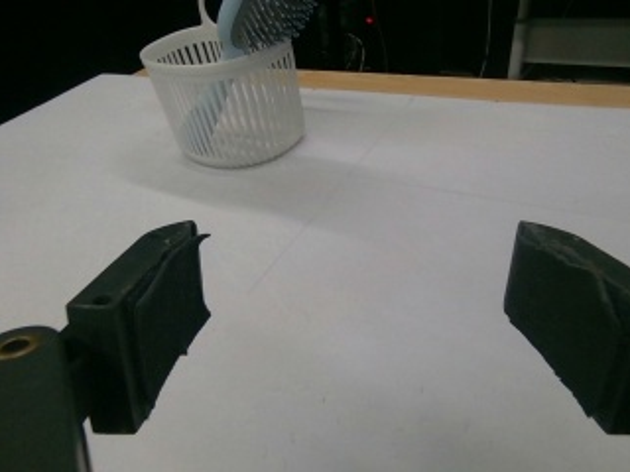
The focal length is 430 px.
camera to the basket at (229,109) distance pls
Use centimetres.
~33.4 cm.
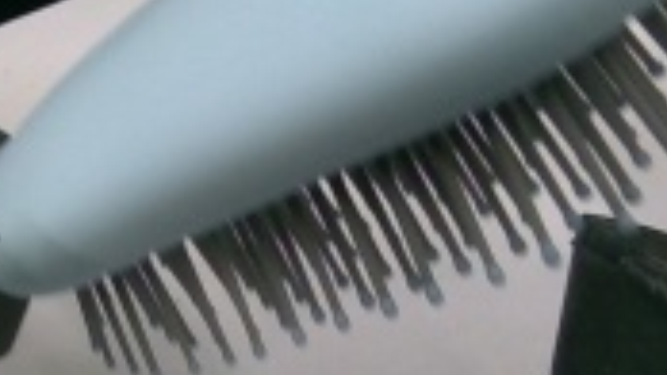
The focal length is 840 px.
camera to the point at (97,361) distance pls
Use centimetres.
~22.9 cm.
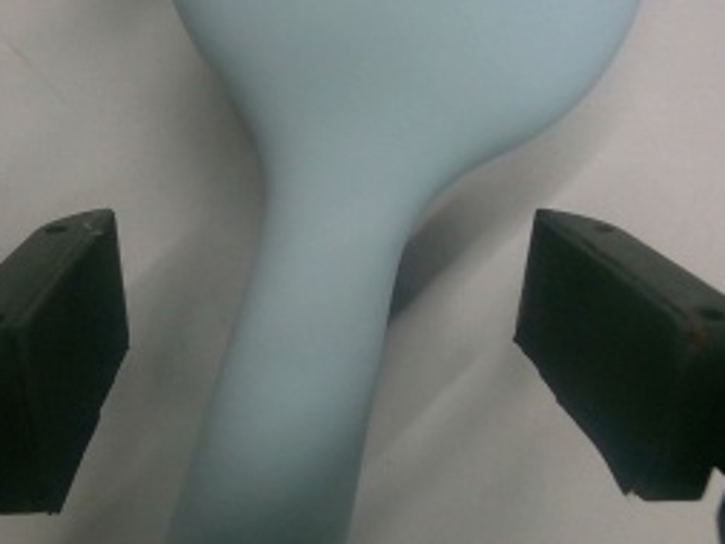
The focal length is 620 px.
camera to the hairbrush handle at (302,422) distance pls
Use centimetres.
~8.2 cm.
